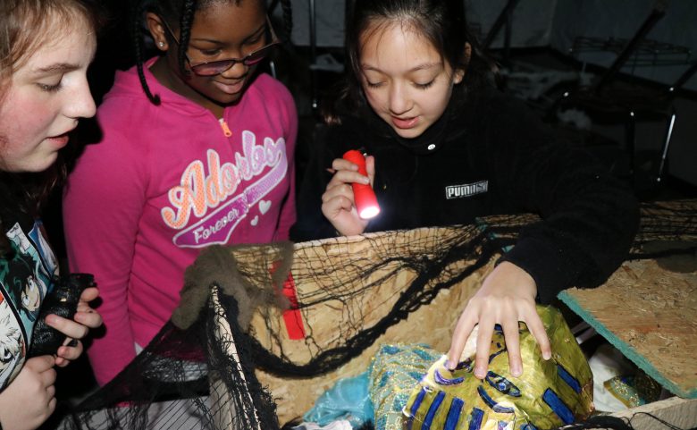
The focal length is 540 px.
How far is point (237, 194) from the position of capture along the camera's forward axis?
3.95 feet

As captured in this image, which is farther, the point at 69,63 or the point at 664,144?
the point at 664,144

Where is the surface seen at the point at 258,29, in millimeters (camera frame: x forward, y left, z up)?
(1047, 174, 358)

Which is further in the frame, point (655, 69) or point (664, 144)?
point (655, 69)

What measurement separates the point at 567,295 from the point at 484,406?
0.23 metres

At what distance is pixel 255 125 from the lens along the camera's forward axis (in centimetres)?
125

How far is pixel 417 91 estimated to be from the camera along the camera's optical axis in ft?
3.35

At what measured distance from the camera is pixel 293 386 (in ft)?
3.71

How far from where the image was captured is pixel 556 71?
353 cm

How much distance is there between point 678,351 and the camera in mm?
726

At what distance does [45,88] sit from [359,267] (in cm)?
62

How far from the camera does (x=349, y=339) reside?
1.14m

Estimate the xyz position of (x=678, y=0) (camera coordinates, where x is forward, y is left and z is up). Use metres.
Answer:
(3.04, -1.86, 1.21)

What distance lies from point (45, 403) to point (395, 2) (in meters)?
0.91

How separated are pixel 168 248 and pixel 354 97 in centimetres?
53

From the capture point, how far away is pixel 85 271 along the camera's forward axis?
1.08 m

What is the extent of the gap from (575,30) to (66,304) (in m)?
3.76

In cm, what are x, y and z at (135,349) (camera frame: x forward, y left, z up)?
(119, 47, -30)

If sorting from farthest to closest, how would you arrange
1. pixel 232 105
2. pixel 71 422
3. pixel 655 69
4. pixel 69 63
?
pixel 655 69
pixel 232 105
pixel 71 422
pixel 69 63

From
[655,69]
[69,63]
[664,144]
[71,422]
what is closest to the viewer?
[69,63]

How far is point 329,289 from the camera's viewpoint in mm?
1086

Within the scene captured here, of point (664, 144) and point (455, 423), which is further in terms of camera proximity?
point (664, 144)

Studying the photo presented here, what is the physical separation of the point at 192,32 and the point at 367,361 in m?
0.75
